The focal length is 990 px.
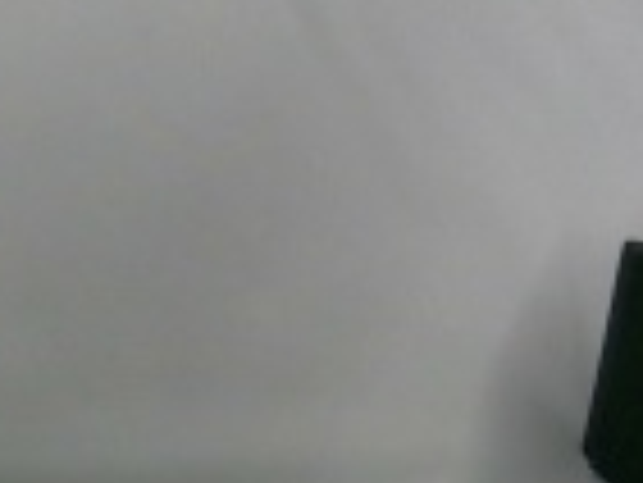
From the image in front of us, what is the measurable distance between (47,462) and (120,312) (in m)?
0.018

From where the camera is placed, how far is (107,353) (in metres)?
0.105

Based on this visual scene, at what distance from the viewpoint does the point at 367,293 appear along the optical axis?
4.50 inches

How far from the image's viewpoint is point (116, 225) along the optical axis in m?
0.112

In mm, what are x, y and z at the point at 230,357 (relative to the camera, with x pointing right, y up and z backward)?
(-10, -13, -108)

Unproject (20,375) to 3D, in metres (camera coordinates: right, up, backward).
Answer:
(-0.032, -0.015, -0.103)

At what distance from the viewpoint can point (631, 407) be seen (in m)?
0.089

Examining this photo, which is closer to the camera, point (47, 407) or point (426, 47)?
point (47, 407)

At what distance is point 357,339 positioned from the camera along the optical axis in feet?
0.367

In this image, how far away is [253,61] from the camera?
0.124 m

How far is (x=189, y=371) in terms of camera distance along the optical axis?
0.107m

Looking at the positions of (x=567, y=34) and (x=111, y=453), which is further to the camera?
(x=567, y=34)

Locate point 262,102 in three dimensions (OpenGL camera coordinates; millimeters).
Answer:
(-8, 17, -122)

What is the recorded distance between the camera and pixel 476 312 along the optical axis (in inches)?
4.57

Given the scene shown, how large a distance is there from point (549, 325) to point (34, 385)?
57 millimetres

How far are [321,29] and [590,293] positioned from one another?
0.045m

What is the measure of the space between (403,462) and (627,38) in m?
0.063

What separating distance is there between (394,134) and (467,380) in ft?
0.100

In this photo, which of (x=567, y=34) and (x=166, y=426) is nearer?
(x=166, y=426)

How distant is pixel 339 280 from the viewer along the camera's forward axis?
11.4 cm
